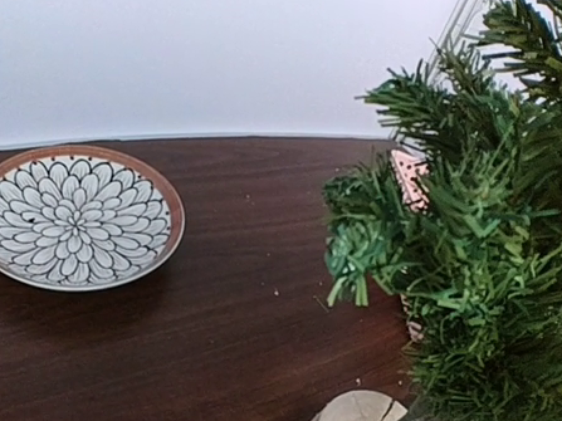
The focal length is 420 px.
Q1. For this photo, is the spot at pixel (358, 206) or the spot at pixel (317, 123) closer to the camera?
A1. The spot at pixel (358, 206).

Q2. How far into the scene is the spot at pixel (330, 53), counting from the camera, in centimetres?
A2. About 68.1 centimeters.

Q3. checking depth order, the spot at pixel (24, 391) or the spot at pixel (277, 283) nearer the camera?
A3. The spot at pixel (24, 391).

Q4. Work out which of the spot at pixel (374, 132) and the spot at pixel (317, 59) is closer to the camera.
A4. The spot at pixel (317, 59).

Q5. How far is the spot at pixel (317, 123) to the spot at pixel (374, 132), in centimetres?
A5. About 17.2 centimeters.

